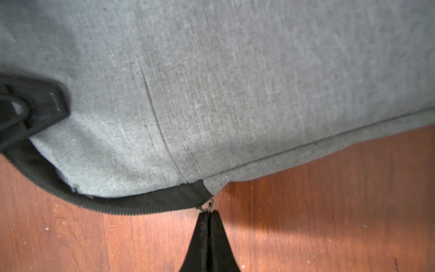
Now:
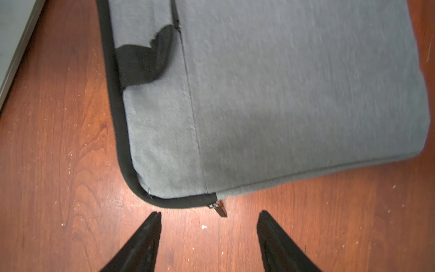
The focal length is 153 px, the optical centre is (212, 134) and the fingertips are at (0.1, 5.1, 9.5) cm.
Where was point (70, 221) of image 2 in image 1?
[53, 224]
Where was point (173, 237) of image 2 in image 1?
[169, 245]
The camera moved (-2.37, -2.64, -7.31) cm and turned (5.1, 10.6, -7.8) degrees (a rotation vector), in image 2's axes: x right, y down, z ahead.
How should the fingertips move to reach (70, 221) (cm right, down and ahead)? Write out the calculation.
In image 1: (53, 224)
Lens distortion: small
With the camera's turn undone = (53, 224) rotated by (-5.1, -10.6, 7.8) degrees = (-53, 240)
Disparity in x = -53 - 70 = -123 px
Pixels from centre = -53 - 212 = -265 px
Depth = (focal length · move right - pixels from centre · move ahead) / disparity = (153 · (-2.37) - (-265) · (-7.31)) / (-123) = (-362.61 - 1937.15) / (-123) = -2299.76 / (-123) = 18.7 cm
Right of the camera ≈ -17.4 cm
Down from the camera ≈ 10.0 cm
Offset = (right, down, depth) - fingertips = (-17.4, 10.0, 18.7) - (0.1, 5.1, 9.5) = (-17.5, 4.9, 9.2) cm
Between the fingers? no
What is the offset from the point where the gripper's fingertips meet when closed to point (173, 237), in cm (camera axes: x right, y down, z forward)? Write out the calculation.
In image 1: (169, 245)
Lens distortion: small
With the camera's turn undone = (169, 245) rotated by (-5.1, -10.6, 7.8) degrees = (113, 268)
Disparity in x = 113 - 173 = -60 px
Pixels from centre = 113 - 212 = -99 px
Depth = (focal length · move right - pixels from centre · move ahead) / disparity = (153 · (-2.37) - (-99) · (-7.31)) / (-60) = (-362.61 - 723.69) / (-60) = -1086.3 / (-60) = 18.1 cm
Right of the camera ≈ -4.7 cm
Down from the camera ≈ 11.4 cm
Offset = (right, down, depth) - fingertips = (-4.7, 11.4, 18.1) - (0.1, 5.1, 9.5) = (-4.8, 6.3, 8.6) cm
Between the fingers? no
